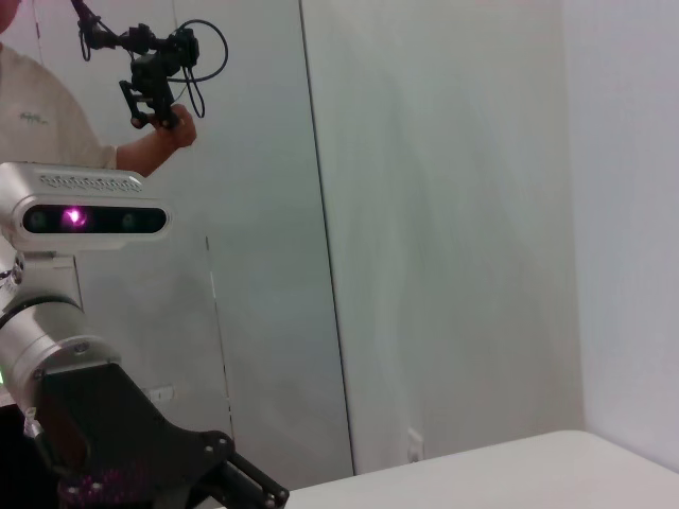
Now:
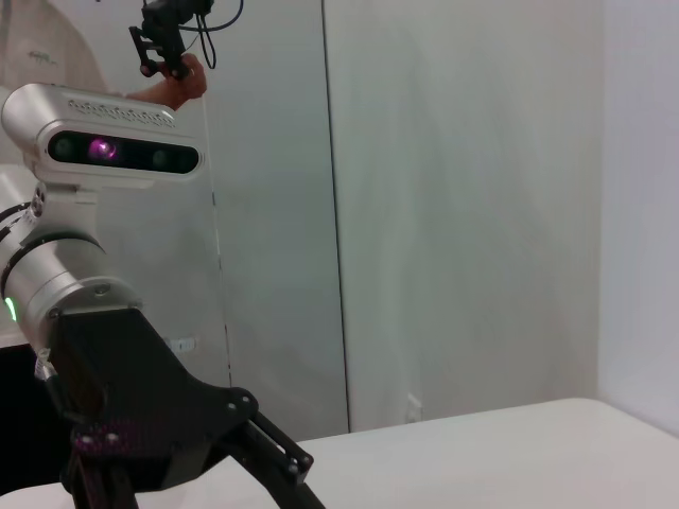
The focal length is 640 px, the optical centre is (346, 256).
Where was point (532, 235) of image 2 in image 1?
[515, 266]
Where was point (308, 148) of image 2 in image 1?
[298, 188]
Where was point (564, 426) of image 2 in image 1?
[551, 455]
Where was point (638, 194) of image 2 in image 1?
[606, 224]
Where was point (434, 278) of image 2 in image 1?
[425, 310]
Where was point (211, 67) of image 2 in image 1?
[200, 116]
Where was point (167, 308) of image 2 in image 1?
[164, 351]
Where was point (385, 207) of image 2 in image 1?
[375, 242]
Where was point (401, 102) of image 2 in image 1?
[385, 140]
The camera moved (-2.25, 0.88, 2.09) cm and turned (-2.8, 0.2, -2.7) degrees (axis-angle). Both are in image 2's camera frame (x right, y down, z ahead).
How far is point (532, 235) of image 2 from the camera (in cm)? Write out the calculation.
Same point in image 1: (515, 266)
Lens distortion: small
Without the rotation = (515, 266) rotated by (2.8, -0.2, 2.7) degrees = (513, 243)
Shift in x = 513 - 532 = -19 px
Pixels from centre = 513 - 346 = 167 px
Depth = (focal length * move right - pixels from centre * move ahead) / shift = (640 * (-2.25) - 167 * 2.09) / (-19) = (-1440 - 349.03) / (-19) = -1789.03 / (-19) = 94.2 cm
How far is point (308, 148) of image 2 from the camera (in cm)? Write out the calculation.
Same point in image 1: (298, 188)
Lens distortion: small
Without the rotation = (298, 188) rotated by (2.8, -0.2, 2.7) degrees = (299, 154)
Shift in x = 299 - 308 = -9 px, too small to triangulate
Estimated depth: about 153.3 cm
